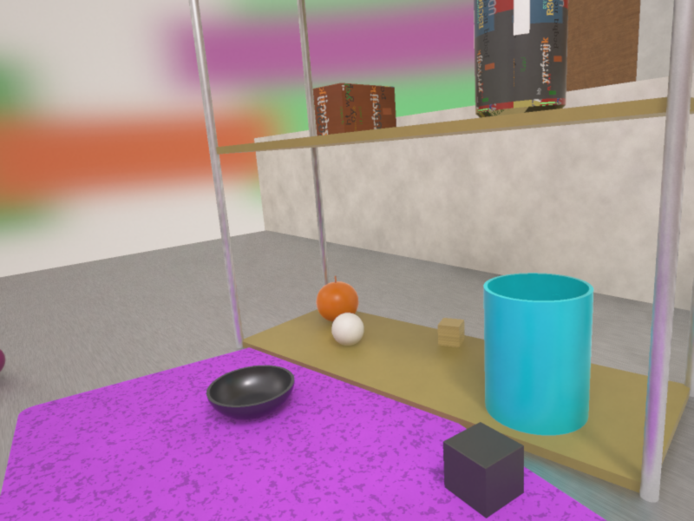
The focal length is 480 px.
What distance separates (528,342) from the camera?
37.2 cm

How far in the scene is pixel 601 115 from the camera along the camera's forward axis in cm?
29.4

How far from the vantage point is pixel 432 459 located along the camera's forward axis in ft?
1.231

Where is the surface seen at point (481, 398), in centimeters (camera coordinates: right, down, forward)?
(12.6, 12.8, 44.8)

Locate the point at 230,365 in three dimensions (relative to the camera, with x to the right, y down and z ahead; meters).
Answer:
(-0.140, 0.126, 0.577)

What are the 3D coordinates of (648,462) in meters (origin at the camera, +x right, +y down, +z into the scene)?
(0.198, 0.132, 0.315)

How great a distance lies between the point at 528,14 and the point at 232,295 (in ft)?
1.469

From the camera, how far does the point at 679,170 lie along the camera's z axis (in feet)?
0.887

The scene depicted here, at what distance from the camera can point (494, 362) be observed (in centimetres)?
40.0

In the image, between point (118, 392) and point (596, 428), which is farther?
point (118, 392)

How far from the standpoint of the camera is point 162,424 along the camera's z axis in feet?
1.501

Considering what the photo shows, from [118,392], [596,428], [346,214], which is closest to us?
[596,428]

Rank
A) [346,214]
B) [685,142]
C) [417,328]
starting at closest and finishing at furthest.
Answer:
[685,142] → [417,328] → [346,214]

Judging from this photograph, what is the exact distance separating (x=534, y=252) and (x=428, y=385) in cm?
43.0

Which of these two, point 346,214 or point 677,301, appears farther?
point 346,214

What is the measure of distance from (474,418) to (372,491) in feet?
0.396

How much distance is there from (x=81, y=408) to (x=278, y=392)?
207 mm

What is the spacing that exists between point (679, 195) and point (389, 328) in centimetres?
40.7

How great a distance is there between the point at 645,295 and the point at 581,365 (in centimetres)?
38.8

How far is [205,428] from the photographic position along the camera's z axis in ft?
1.458

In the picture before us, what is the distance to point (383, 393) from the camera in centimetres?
47.6

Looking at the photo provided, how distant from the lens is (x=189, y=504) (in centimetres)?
34.8

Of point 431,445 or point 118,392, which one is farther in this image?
point 118,392
